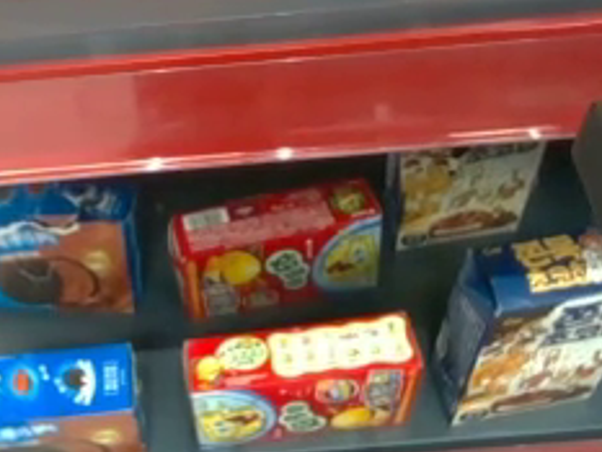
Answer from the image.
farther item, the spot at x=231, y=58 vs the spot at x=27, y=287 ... the spot at x=27, y=287
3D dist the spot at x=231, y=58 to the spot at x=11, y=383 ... 30.6 cm
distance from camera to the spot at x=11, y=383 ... 46.5 cm
